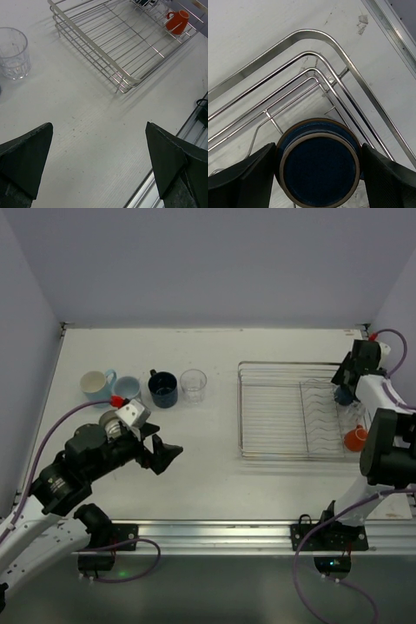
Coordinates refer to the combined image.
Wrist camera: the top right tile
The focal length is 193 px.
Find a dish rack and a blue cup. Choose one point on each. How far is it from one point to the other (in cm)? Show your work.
Dish rack: at (306, 63), depth ≈ 22.4 cm
Blue cup: at (319, 171), depth ≈ 12.0 cm
Offset in the image plane ≈ 9.9 cm
Depth offset = 22.4 − 12.0 = 10.4 cm
Distance = √(offset in the image plane² + depth offset²) = √(9.9² + 10.4²) = 14.4 cm
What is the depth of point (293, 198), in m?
0.121
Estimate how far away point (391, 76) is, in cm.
22.5
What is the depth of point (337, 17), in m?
0.220
